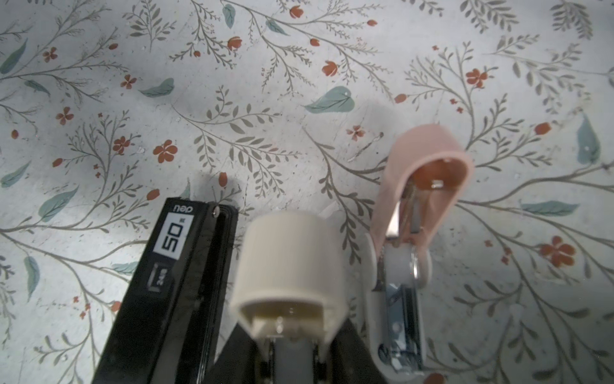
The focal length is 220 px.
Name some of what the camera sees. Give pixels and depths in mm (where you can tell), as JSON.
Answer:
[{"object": "pink stapler", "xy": [404, 233], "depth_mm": 97}, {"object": "cream cap", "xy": [288, 266]}]

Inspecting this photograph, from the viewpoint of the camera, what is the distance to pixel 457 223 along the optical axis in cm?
12.5

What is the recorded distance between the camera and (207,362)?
4.67 inches

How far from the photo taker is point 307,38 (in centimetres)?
16.2

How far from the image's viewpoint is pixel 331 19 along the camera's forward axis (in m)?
0.164

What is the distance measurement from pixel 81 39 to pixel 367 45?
23.8 centimetres

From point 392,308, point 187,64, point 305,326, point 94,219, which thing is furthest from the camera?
point 187,64

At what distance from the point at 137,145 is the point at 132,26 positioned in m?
0.104

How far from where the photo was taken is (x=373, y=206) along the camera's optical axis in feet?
0.430

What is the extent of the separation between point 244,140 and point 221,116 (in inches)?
1.00

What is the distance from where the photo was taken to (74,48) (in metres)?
0.182

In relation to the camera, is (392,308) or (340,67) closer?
(392,308)

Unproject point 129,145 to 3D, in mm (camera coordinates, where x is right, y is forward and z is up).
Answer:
(-120, 156, 28)

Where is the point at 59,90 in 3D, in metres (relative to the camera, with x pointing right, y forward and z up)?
(-0.191, 0.174, 0.073)

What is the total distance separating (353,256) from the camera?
12.6 cm

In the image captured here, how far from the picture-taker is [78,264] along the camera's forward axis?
141 millimetres

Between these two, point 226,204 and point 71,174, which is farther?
point 71,174

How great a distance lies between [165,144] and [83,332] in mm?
119
